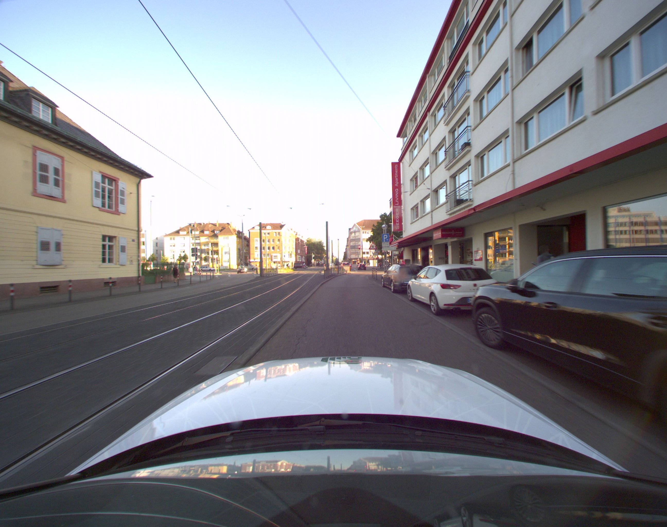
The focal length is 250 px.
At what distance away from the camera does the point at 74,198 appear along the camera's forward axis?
49.8 feet

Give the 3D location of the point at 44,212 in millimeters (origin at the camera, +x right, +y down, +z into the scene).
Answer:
(-15962, -2640, 13542)

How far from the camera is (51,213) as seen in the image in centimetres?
1391

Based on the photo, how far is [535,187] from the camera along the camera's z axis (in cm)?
668

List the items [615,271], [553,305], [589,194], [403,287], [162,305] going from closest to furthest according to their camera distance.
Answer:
[615,271] < [553,305] < [589,194] < [162,305] < [403,287]

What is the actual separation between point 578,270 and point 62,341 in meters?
8.64

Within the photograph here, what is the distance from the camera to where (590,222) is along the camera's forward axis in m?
6.85

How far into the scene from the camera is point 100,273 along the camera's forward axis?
54.7 feet

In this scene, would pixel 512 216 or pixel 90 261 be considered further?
pixel 90 261

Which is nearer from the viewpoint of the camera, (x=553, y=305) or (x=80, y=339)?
(x=553, y=305)

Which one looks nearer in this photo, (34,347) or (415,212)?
(34,347)

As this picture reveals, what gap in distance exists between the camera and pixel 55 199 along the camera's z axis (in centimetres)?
1416

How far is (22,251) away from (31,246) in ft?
1.42

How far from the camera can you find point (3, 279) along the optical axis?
11.9 m

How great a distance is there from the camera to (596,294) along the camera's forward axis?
2.58 m

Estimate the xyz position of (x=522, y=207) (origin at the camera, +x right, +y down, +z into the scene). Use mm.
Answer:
(6762, -1965, 9171)

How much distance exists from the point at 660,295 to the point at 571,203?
277 inches

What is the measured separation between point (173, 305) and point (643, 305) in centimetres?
1152

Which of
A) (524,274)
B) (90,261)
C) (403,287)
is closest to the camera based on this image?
(524,274)

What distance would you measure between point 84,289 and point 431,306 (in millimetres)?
20427

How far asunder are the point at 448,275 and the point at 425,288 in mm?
1144

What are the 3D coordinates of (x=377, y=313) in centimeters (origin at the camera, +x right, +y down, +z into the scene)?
(121, 156, 765)

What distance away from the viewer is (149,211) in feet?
78.9
